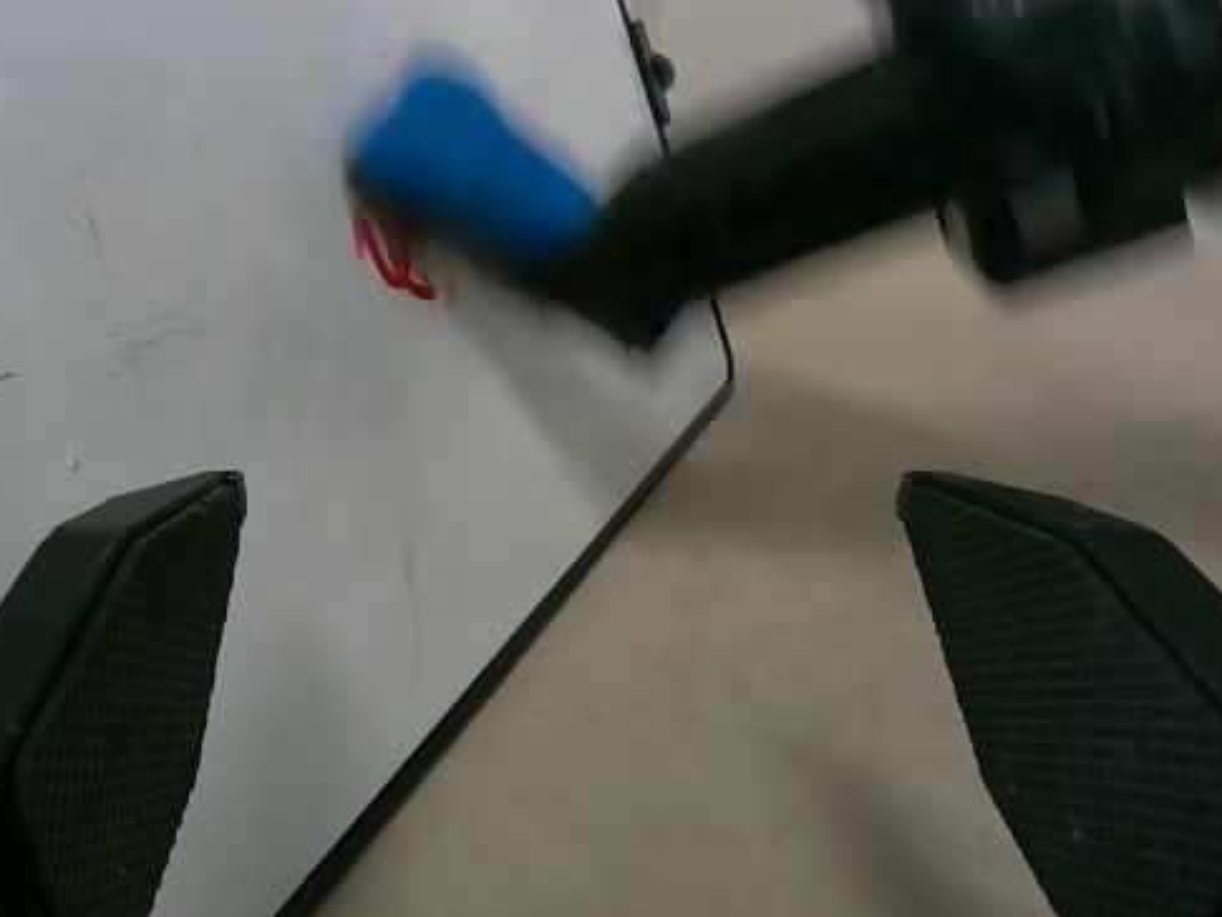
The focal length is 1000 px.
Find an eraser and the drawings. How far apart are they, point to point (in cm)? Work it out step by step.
Eraser: pixel (464, 162), depth ≈ 16.9 cm
Drawings: pixel (391, 258), depth ≈ 17.9 cm
Offset across the image ≈ 2.0 cm
Depth offset = 17.9 - 16.9 = 1.0 cm
Distance = √(offset across the image² + depth offset²) = √(2.0² + 1.0²) = 2.2 cm
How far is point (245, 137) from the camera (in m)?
0.153
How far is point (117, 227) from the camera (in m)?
0.130
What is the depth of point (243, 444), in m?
0.142
